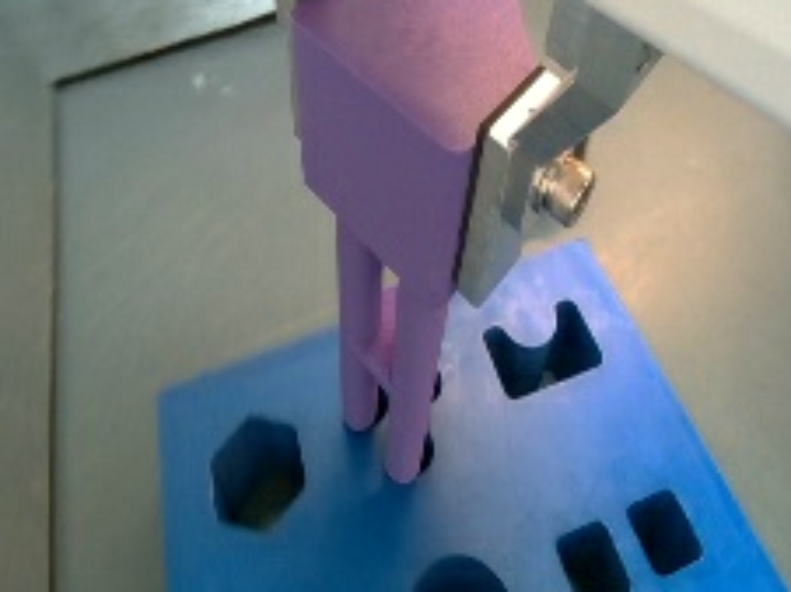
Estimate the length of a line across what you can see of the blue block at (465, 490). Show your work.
Physical span ≈ 23.8 cm
Endpoints: (162, 490), (726, 490)
Apparent span = 726 - 162 = 564 px
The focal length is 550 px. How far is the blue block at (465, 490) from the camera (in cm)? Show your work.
Distance = focal length * physical span / apparent span = 550 * 23.8 / 564 = 23.2 cm
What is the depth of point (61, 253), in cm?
37.4
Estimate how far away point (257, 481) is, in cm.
27.8
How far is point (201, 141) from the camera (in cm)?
42.2
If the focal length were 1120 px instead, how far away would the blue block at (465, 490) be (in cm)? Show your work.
Distance = focal length * physical span / apparent span = 1120 * 23.8 / 564 = 47.3 cm
